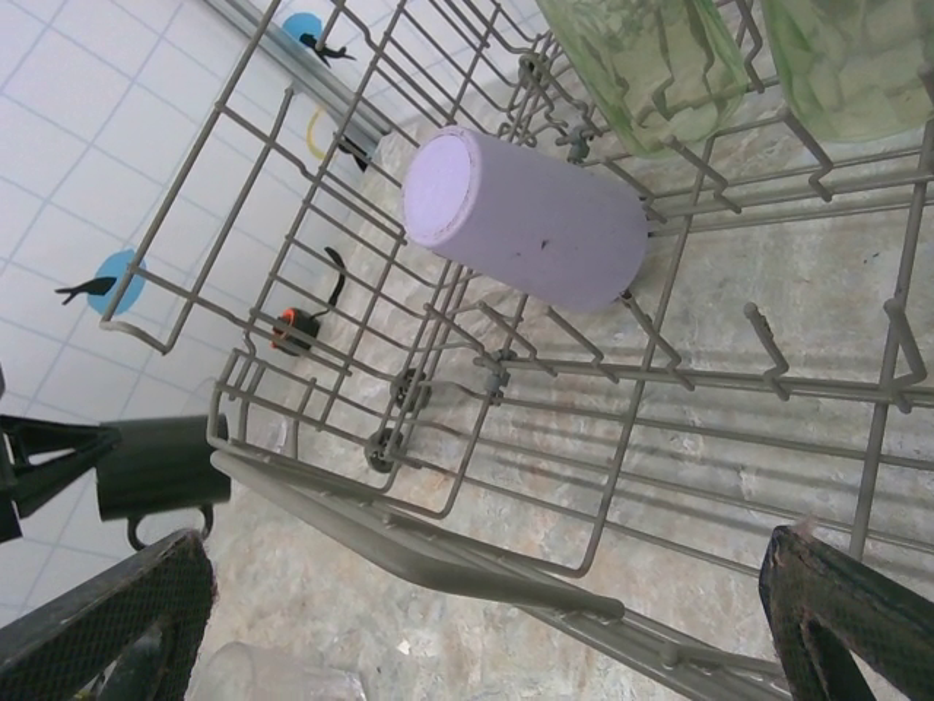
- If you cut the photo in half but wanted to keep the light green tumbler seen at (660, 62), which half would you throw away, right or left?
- left
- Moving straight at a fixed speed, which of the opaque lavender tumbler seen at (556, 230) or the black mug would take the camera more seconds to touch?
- the black mug
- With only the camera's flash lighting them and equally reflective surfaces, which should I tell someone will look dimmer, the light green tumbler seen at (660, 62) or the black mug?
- the black mug
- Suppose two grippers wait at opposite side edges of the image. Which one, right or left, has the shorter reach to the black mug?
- left
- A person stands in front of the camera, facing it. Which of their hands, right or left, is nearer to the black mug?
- right
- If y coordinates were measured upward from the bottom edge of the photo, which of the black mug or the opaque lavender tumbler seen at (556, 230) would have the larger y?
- the opaque lavender tumbler
